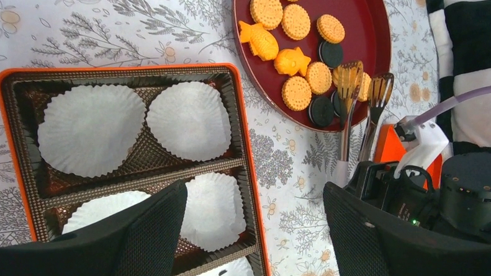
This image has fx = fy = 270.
Query: Want the red plate at [364, 37] farther from the image centre? Push it from which side, right or left?
A) right
B) left
Result: B
Query: Would an arrow drawn from the gripper pointing toward the cookies aim to the left or right?
A) right
B) left
Result: A
